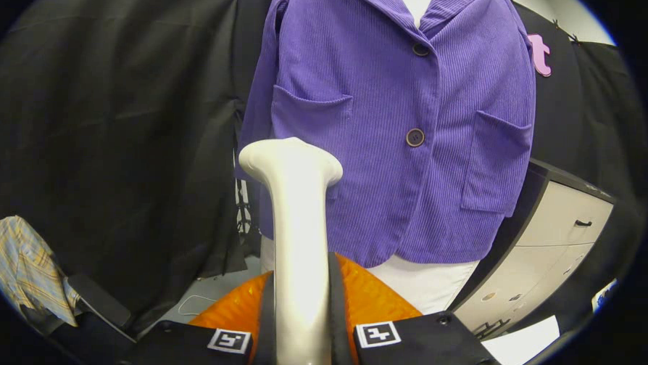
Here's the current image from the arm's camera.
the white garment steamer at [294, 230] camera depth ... 0.13 meters
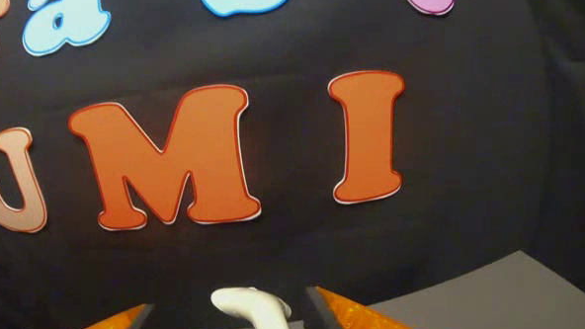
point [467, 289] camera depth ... 0.40 meters
